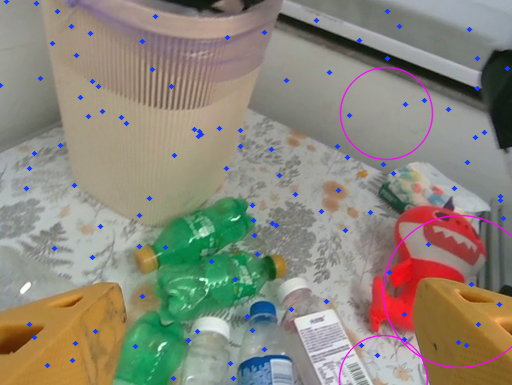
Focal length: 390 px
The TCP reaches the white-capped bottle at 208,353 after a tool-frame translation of 5.5 cm left, 25.9 cm down and 18.4 cm forward.
